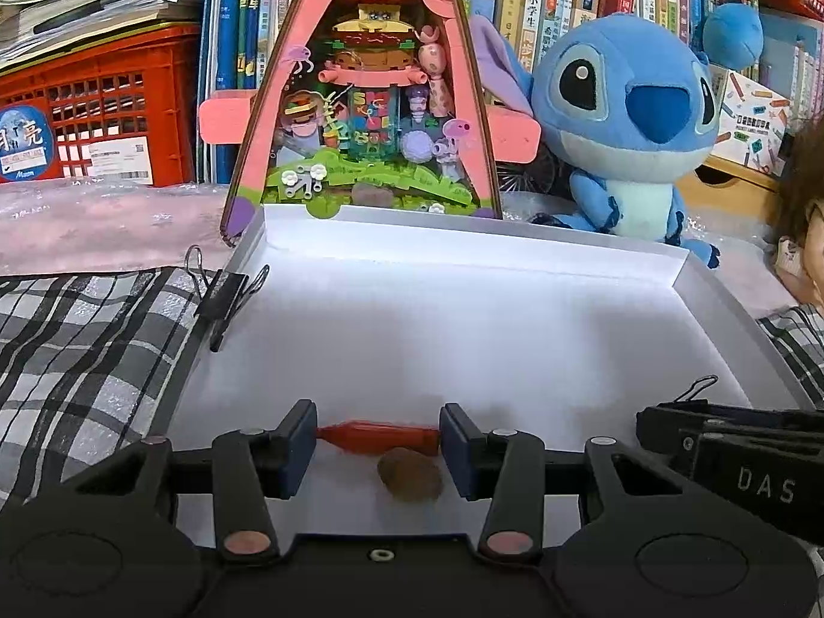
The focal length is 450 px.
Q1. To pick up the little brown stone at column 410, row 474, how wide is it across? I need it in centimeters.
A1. Roughly 2.2 cm

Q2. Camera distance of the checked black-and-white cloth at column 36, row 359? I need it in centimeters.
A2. Roughly 17.4 cm

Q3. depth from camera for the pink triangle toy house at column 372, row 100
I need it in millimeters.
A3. Roughly 247 mm

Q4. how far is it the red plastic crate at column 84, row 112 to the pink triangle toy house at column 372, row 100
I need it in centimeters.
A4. Roughly 25.4 cm

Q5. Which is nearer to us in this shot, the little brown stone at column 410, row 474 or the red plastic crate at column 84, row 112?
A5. The little brown stone

